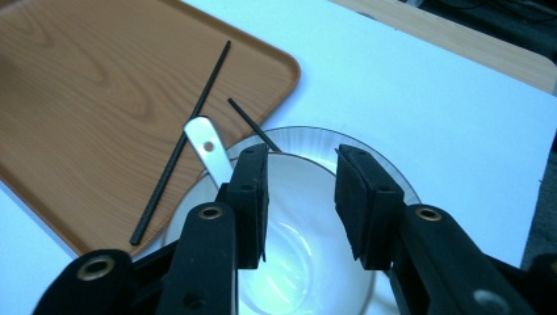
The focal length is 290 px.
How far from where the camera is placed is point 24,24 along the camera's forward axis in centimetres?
34.3

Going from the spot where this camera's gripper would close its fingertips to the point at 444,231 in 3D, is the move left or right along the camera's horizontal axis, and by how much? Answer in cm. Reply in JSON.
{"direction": "right", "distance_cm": 2.9}

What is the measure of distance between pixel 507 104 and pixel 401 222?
1.058 feet

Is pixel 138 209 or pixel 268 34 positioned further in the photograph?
pixel 268 34

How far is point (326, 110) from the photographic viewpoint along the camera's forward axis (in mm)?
290

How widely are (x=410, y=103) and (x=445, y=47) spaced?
5.58 inches

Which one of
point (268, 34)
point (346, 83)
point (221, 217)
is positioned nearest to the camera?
point (221, 217)

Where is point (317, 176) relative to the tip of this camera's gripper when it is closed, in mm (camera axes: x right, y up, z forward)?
(16, -3, 70)

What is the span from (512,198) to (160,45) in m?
0.390

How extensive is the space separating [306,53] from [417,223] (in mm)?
296

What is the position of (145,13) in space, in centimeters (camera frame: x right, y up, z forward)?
(-16.7, 18.3, 35.7)

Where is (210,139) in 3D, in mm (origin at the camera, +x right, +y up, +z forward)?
(-40, 11, 170)

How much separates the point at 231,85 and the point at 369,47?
0.171 meters

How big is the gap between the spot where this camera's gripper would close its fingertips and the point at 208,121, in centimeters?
8.5

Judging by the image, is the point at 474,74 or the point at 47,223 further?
the point at 474,74

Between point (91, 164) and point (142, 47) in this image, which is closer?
point (91, 164)

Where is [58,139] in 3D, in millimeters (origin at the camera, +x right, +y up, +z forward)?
(-205, 17, 265)

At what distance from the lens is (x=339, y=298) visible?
0.175 metres

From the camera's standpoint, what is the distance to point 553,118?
29.5 centimetres

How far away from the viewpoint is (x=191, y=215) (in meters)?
0.071

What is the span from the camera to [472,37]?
1.267 feet

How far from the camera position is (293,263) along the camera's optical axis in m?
0.187

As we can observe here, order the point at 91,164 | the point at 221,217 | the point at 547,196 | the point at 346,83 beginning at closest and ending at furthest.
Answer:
1. the point at 221,217
2. the point at 91,164
3. the point at 346,83
4. the point at 547,196

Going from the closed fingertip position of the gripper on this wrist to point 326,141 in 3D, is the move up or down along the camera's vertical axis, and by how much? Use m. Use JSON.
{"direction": "up", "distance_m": 0.023}

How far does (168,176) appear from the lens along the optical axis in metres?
0.248

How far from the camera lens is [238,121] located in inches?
10.94

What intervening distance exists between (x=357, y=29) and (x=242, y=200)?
0.343 m
